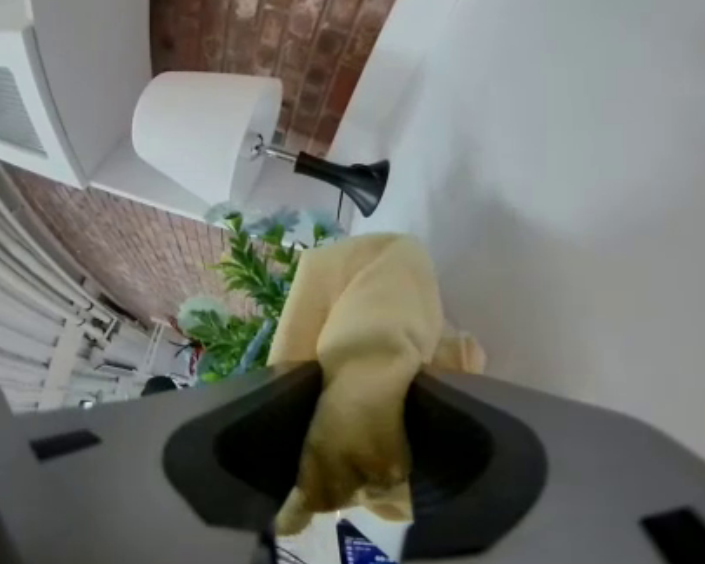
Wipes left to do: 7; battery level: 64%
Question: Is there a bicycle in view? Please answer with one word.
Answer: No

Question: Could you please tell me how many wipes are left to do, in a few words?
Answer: 7 wipes

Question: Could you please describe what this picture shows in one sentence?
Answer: A gripper holds a yellow cloth near a white surface, with a lamp, a leafy plant with pale blue flowers and brick walls in the background, all seen at a tilted angle.

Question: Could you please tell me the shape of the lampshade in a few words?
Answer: A slightly tapered cylinder

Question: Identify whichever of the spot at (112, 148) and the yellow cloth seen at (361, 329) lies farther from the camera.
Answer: spot at (112, 148)

